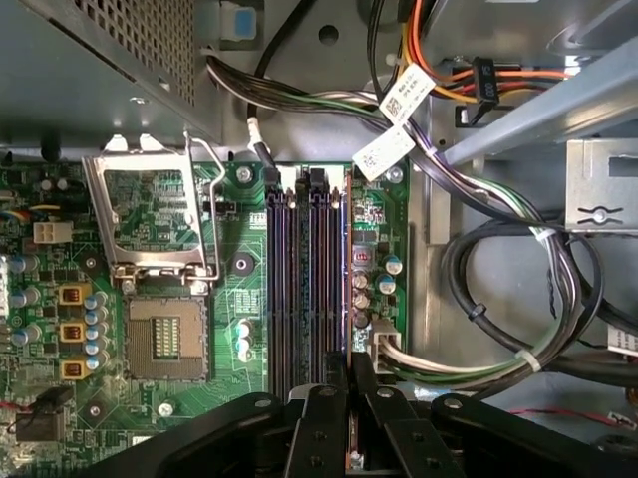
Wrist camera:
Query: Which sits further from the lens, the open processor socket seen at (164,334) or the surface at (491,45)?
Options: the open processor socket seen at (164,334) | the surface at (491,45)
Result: the open processor socket seen at (164,334)
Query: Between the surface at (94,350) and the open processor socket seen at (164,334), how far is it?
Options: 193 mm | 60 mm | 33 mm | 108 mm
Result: 33 mm
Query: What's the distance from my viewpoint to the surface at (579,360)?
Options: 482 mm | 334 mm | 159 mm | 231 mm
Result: 159 mm
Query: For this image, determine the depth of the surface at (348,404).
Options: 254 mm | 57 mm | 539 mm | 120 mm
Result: 120 mm
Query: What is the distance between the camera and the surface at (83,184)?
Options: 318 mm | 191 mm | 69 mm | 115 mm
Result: 191 mm
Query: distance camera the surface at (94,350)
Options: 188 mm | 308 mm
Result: 188 mm
